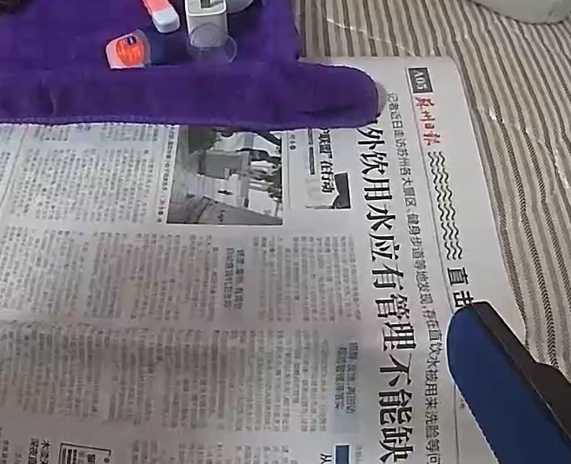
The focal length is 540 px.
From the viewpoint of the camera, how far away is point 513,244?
278mm

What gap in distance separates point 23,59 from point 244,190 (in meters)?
0.188

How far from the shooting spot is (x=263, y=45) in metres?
0.301

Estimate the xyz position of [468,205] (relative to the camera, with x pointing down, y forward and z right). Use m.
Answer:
(-0.012, 0.284, 0.101)

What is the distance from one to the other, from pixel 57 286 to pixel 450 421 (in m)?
0.201

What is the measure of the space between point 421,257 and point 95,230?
0.170m

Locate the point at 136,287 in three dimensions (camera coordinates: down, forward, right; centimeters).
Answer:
(2.8, 25.6, -7.3)

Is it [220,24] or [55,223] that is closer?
[55,223]

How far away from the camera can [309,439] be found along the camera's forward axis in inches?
8.84

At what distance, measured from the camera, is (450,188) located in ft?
0.949

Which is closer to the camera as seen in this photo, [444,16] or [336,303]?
[336,303]

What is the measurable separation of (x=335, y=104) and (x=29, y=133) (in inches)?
7.36

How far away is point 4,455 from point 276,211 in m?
0.184

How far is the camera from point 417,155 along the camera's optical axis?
0.980 feet

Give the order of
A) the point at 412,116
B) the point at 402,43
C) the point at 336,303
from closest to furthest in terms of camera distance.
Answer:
the point at 336,303 → the point at 412,116 → the point at 402,43

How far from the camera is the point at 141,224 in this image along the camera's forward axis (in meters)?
0.274

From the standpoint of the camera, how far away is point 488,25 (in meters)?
0.371

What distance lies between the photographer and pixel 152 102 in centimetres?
29.2

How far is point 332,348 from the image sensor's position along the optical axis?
243mm

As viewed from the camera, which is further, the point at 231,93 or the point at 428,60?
the point at 428,60

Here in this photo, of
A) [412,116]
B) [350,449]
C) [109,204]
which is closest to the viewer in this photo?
[350,449]

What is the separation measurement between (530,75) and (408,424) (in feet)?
0.837

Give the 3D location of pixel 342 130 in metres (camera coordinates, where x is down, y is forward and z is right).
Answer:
(-0.058, 0.308, 0.034)
